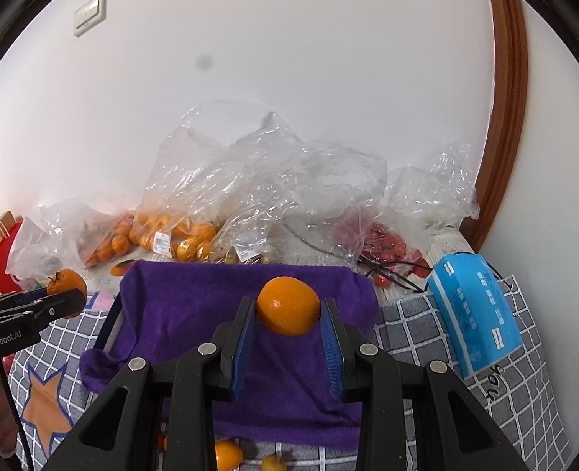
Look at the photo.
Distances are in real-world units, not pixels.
The point at (95, 162) from the point at (375, 283), distance? A rough figure will do. Approx. 59 cm
The point at (356, 291) vs the point at (403, 197), which is nearer the lens? The point at (356, 291)
How far from the point at (112, 224) is the point at (403, 197)? A rough figure will do. Approx. 53 cm
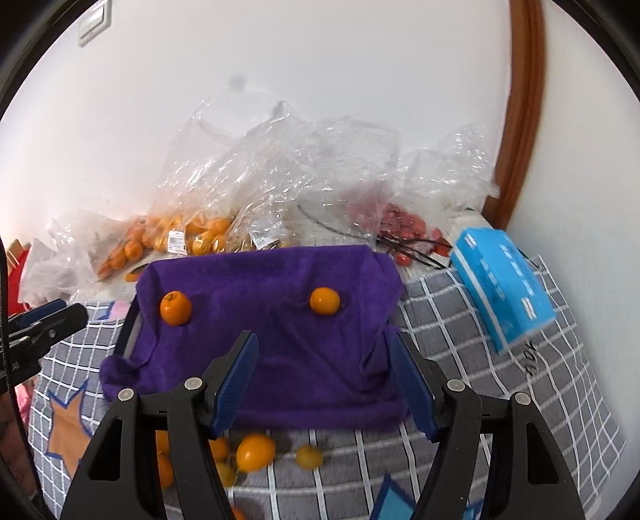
The point at (362, 257) from the point at (501, 120), distance? A rough figure will do. Approx. 43 cm
The point at (362, 257) vs the point at (352, 465), which is nearer the lens? The point at (352, 465)
How far from the point at (387, 158) is the point at (481, 350)? A rough figure will do. Approx. 23 cm
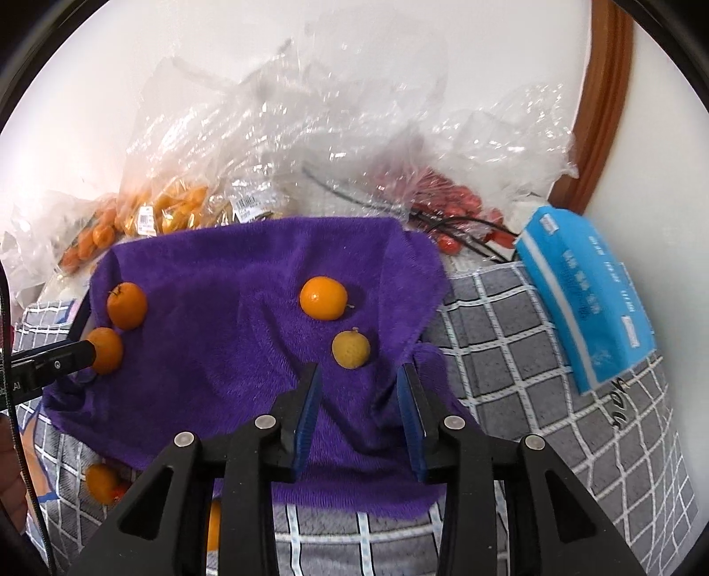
The point at (578, 273) from the point at (500, 299), distance? A rough figure will do. Approx. 7 cm
The point at (500, 299) vs the point at (486, 457), which is nearer the lens? The point at (486, 457)
How far from the point at (461, 232) is the point at (163, 336)? A rough figure will do. Approx. 29 cm
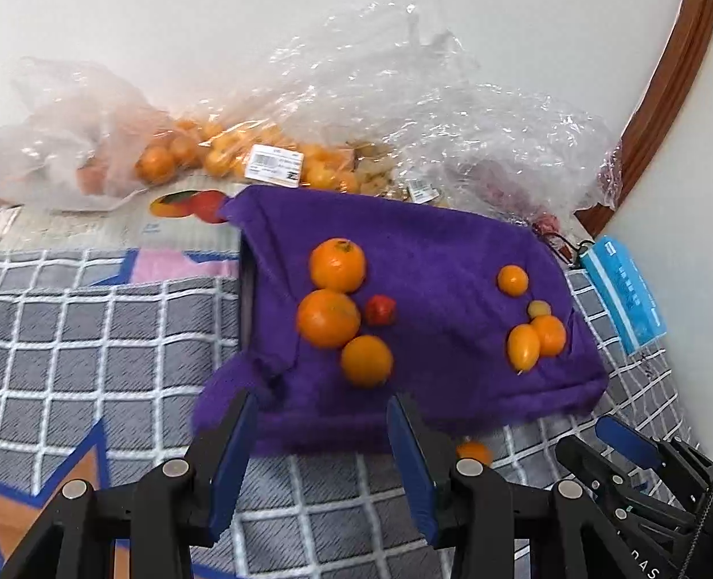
The point at (515, 161) from the point at (545, 270), distance? A rough figure will do. Approx. 12 cm
The point at (343, 293) vs the point at (216, 386), which is nearer the lens? The point at (216, 386)
How far from the point at (435, 183) is the point at (83, 491)? A rough figure will do. Approx. 38 cm
